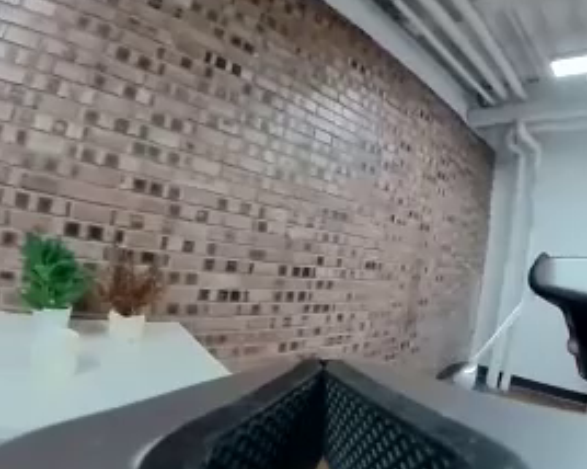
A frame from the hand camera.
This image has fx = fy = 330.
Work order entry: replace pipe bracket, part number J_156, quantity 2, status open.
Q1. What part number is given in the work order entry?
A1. The part number is J_156.

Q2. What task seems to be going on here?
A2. No clear task can be made out, as the gripper does not appear to be holding or handling anything.

Q3. If you measured straight from the spot at pixel (489, 360) to the cup at (55, 358) with a ruler, what would you get? Measure in metres. Round it. Tell me briefly.
A3. Somewhere around 3.4 metres.

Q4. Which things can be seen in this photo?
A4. A brick wall, a white table, a green plant and a reddish-brown plant in white pots, white pipes, a ceiling light and dark gripper parts are in view.

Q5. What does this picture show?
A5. It shows an indoor space with a long brick wall, a white table holding two small potted plants, white pipes, and dark gripper parts in the foreground.

